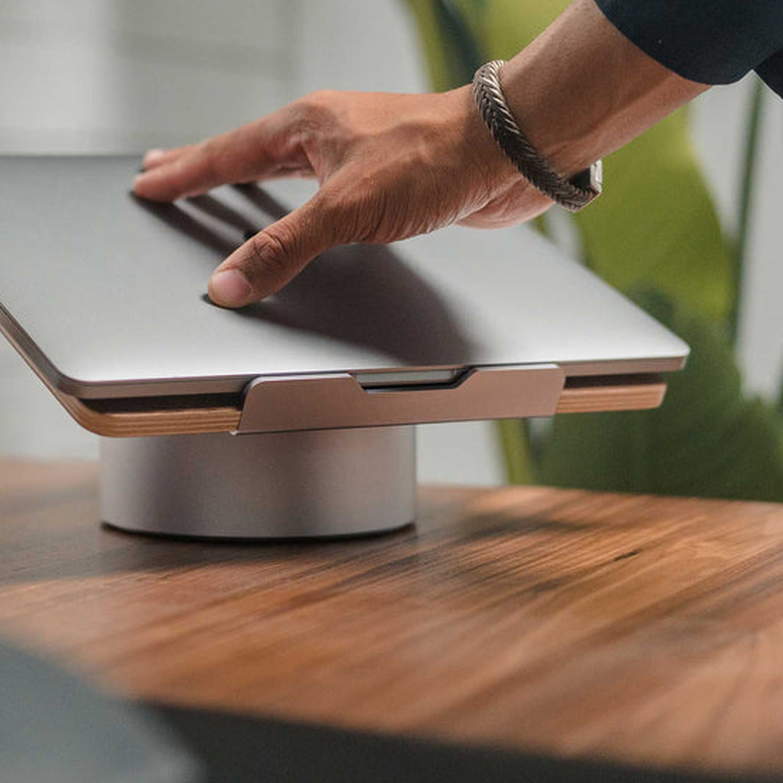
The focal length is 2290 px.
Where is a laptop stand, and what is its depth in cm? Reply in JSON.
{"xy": [311, 448], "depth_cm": 81.9}
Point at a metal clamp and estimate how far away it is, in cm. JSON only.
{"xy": [398, 400], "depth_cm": 81.1}
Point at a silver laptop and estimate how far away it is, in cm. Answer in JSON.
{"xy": [317, 330], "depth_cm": 82.2}
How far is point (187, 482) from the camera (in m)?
0.83
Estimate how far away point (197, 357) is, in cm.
78.1
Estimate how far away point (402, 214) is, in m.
0.87
